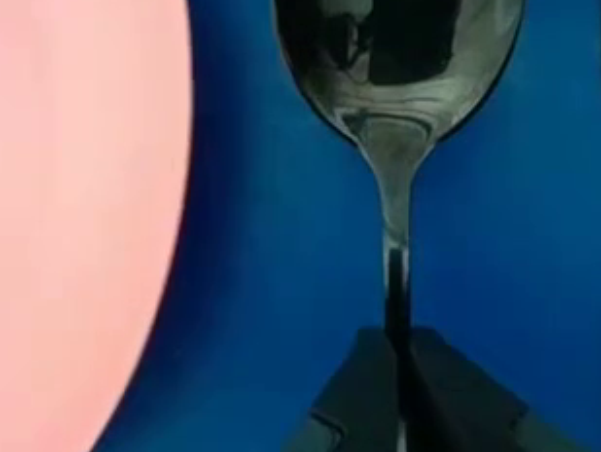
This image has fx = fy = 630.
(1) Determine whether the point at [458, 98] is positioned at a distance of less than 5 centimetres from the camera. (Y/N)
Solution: N
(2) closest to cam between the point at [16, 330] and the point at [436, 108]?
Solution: the point at [436, 108]
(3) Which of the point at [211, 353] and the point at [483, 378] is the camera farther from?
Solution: the point at [211, 353]
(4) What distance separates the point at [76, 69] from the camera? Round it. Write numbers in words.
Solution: fifteen centimetres
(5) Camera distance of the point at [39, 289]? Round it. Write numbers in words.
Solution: fifteen centimetres
